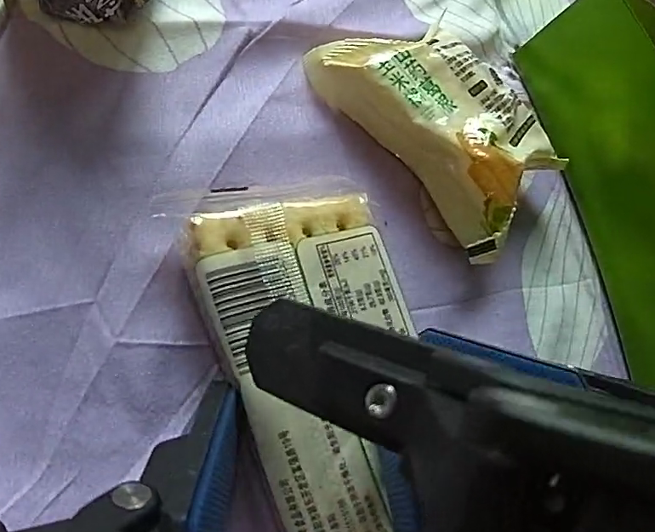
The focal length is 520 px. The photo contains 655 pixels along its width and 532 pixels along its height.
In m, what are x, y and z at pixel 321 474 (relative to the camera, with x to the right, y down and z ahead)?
(-0.001, 0.049, 0.115)

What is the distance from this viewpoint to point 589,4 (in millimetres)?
201

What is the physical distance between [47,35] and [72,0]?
0.055 ft

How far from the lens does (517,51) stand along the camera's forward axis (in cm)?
24.3

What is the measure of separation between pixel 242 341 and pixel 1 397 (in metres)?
0.061

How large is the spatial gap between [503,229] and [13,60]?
0.164 m

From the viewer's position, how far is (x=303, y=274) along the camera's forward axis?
13.0 cm

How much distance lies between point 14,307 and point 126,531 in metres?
0.069

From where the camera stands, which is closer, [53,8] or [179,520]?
[179,520]

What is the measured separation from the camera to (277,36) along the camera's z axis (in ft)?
0.575

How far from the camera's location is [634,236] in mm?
202

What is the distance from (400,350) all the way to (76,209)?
0.309ft

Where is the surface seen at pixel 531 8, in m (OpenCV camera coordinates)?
(0.128, -0.162, 0.282)

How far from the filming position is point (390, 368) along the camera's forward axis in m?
0.079

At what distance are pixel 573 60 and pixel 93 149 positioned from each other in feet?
0.695

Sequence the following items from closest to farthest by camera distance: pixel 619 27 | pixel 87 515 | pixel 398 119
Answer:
pixel 87 515, pixel 398 119, pixel 619 27

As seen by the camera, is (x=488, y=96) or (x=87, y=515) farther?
(x=488, y=96)

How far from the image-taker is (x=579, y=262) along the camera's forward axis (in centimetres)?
21.5

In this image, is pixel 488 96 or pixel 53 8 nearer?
pixel 53 8

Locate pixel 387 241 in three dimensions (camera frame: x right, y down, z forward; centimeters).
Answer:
(2.0, -0.8, 16.9)

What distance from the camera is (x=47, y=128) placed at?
128 millimetres

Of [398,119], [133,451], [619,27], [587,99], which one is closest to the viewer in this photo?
[133,451]

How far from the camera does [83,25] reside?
0.141 meters
